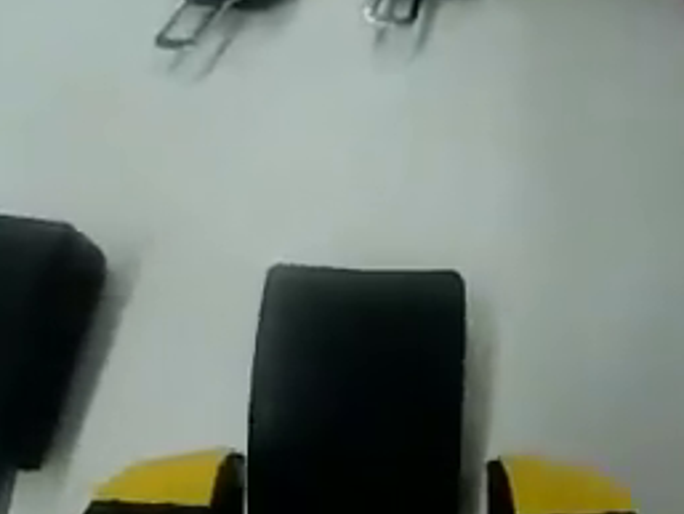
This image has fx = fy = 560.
Question: What's the z-distance of the spot at (610,187) from the camera?
Answer: Roughly 0.178 m.

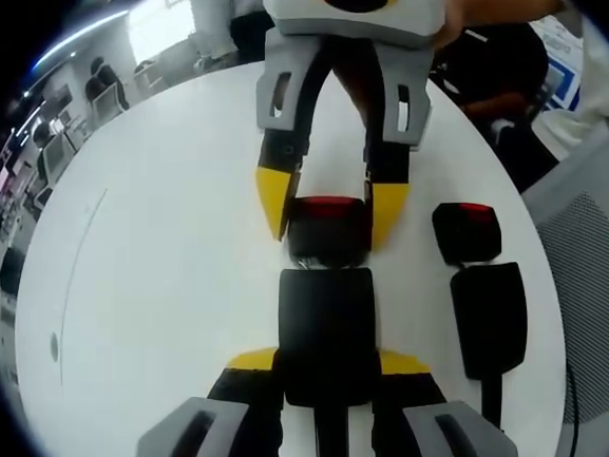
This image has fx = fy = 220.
Question: What's the z-distance of the spot at (325,286) from the camera?
Answer: Roughly 0.106 m.

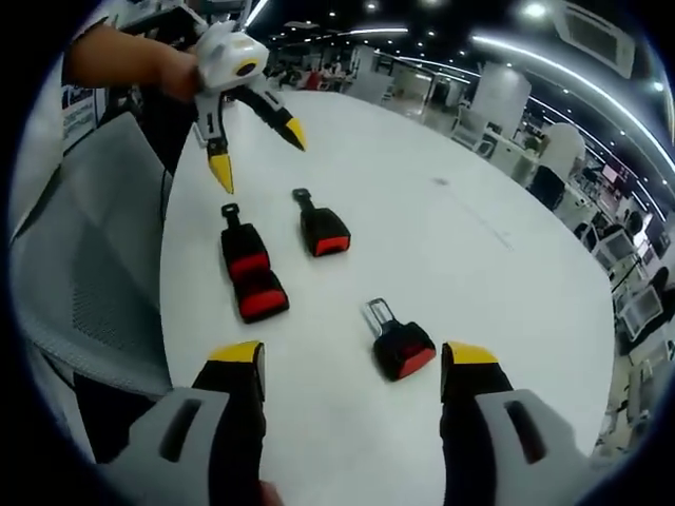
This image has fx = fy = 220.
Question: What's the z-distance of the spot at (285,320) from the camera?
Answer: Roughly 0.221 m.

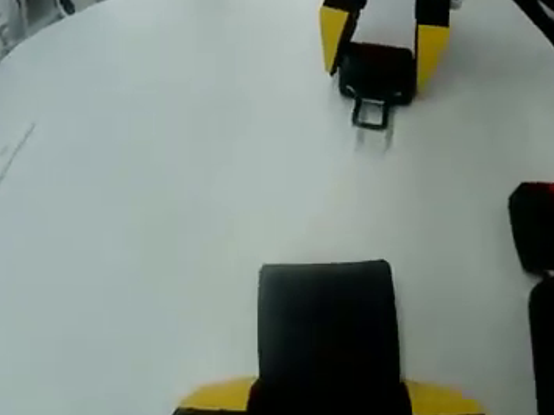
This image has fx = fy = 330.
Question: What's the z-distance of the spot at (512,231) from the camera?
Answer: Roughly 0.139 m.

